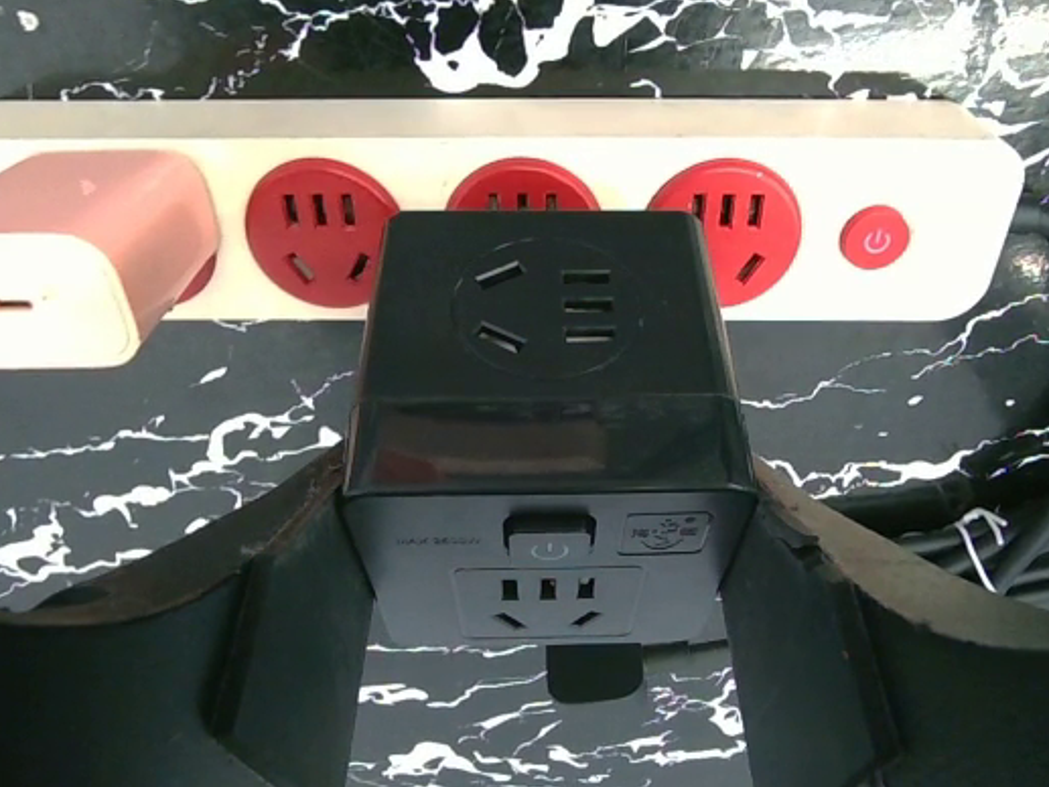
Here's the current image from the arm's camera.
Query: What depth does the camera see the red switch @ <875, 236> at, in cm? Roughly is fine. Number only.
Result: 18
